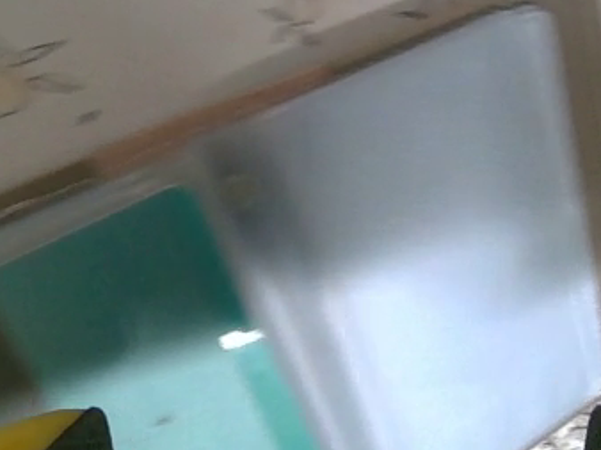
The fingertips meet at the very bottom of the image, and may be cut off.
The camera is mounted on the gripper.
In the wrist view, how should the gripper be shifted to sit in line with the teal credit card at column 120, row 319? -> 3.8 cm left, 0.2 cm up
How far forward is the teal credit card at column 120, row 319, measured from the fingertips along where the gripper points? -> approximately 2.4 cm
